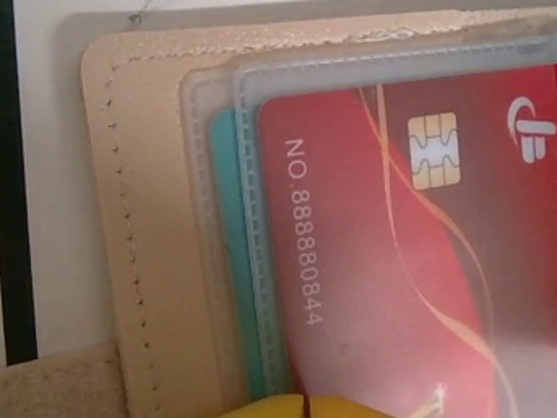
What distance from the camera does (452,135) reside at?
9.6 centimetres

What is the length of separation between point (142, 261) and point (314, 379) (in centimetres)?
3.0

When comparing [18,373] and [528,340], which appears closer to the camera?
[18,373]

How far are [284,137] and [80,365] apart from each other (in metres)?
0.041

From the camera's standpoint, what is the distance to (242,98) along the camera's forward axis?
87 mm

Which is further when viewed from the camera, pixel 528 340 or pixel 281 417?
pixel 528 340

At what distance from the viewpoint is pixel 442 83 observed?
9.6 cm

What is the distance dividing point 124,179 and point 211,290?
0.019m

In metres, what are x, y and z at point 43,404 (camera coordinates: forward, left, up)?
(0.085, 0.031, -0.025)

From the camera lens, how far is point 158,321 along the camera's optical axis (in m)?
0.087

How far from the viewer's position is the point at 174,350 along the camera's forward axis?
3.45 inches

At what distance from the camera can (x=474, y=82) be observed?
0.097 metres

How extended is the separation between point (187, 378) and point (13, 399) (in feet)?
0.073

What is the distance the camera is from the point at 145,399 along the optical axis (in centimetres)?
8.7

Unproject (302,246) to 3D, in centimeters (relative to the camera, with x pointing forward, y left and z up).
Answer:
(9.0, -0.3, -0.5)

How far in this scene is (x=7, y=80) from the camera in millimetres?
81

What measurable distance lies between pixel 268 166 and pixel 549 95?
0.158 feet

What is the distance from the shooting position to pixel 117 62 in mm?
83

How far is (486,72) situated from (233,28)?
40 mm

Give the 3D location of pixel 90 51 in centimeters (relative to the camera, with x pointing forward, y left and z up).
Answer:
(8.2, 2.4, 2.0)
